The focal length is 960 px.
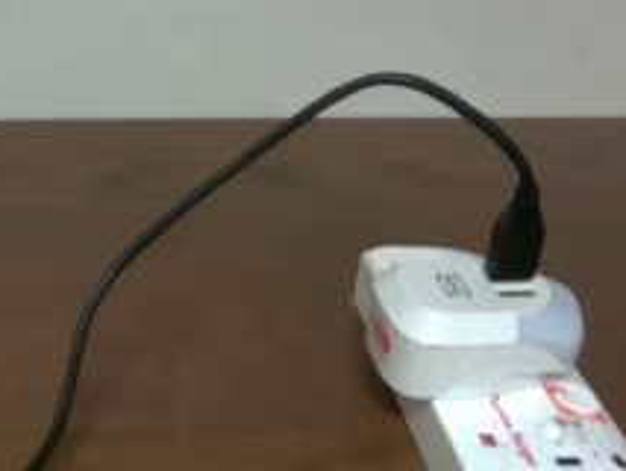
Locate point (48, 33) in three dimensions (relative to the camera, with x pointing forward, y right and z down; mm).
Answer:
(563, -159, -123)

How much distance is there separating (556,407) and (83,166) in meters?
0.299

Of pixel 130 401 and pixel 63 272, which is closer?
pixel 130 401

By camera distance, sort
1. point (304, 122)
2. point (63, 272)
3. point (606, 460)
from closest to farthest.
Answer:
point (606, 460) → point (63, 272) → point (304, 122)

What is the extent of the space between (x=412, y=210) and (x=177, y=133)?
15.3 cm

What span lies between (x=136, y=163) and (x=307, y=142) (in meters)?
0.108

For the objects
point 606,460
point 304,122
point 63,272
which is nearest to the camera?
point 606,460

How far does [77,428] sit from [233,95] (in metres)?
0.306

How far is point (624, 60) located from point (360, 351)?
1.070ft

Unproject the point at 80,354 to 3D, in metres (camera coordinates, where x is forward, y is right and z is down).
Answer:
(0.373, -0.092, 0.048)

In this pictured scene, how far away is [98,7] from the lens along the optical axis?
563 mm

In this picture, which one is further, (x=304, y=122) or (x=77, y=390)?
(x=304, y=122)

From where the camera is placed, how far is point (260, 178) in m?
0.549

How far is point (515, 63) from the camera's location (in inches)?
25.09

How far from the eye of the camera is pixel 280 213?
51.6 cm

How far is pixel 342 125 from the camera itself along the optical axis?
0.627 metres

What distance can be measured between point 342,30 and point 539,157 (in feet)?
0.448

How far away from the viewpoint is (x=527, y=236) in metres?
0.359

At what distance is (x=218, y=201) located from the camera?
52.2 centimetres

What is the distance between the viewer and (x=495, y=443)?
1.114 feet

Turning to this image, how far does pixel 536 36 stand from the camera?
63.1 cm

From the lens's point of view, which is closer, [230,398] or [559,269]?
[230,398]

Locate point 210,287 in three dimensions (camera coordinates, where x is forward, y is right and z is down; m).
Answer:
(0.447, -0.049, 0.024)
